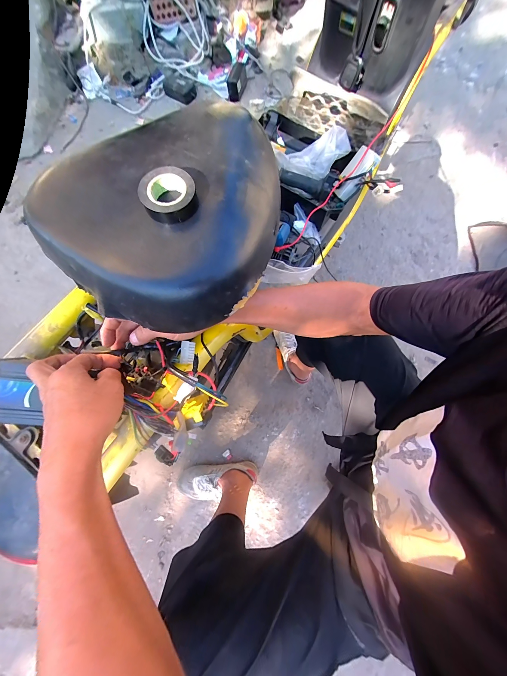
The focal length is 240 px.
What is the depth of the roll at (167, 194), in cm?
24.4
